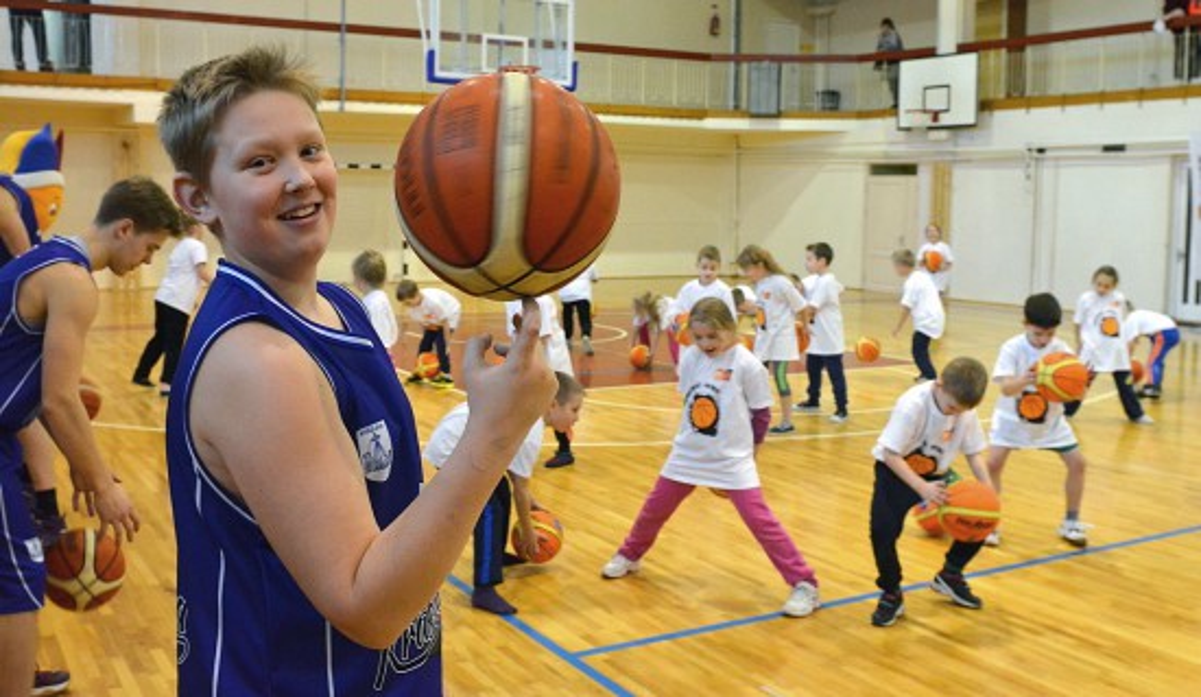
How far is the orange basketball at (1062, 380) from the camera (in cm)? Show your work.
Edges: (1035, 377), (1090, 377)
Physical size ≈ 29.6 cm
Apparent size = 1090 - 1035 = 55 px
Focal length ≈ 1220 px
Distance = focal length × physical size / apparent size = 1220 × 29.6 / 55 = 656.6 cm
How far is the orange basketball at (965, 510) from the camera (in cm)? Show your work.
Edges: (969, 478), (969, 542)
Physical size ≈ 28.2 cm
Apparent size = 542 - 478 = 64 px
Distance = focal length × physical size / apparent size = 1220 × 28.2 / 64 = 537.6 cm
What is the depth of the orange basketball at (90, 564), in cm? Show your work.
Edges: (85, 527), (85, 611)
Physical size ≈ 27.9 cm
Apparent size = 611 - 527 = 84 px
Distance = focal length × physical size / apparent size = 1220 × 27.9 / 84 = 405.2 cm
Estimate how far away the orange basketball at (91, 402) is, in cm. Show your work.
Edges: (82, 378), (97, 416)
Physical size ≈ 18.8 cm
Apparent size = √((97 - 82)² + (416 - 378)²) = 41 px
Distance = focal length × physical size / apparent size = 1220 × 18.8 / 41 = 559.4 cm
